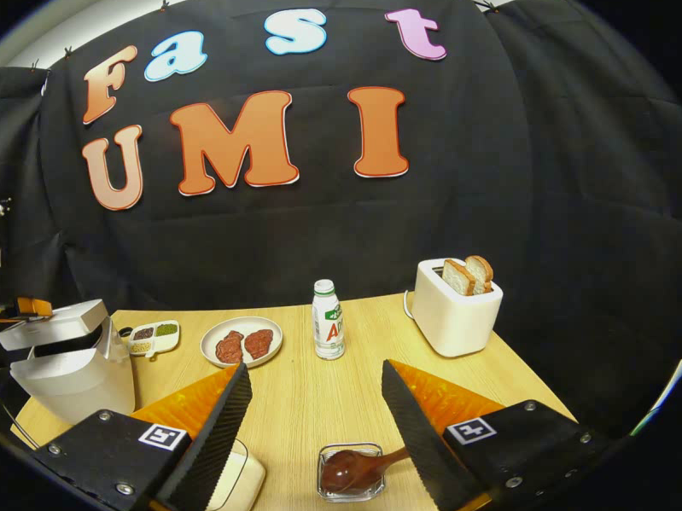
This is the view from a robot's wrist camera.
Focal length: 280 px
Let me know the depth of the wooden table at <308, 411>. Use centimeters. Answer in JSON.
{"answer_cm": 39.2}

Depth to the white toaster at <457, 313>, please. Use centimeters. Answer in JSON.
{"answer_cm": 44.1}

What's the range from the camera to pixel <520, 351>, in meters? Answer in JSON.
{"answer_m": 0.780}

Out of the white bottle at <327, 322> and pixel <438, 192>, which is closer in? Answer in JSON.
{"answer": "white bottle at <327, 322>"}

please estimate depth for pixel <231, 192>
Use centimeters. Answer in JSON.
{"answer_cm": 70.6}

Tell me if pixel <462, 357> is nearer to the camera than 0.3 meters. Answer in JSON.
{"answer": false}

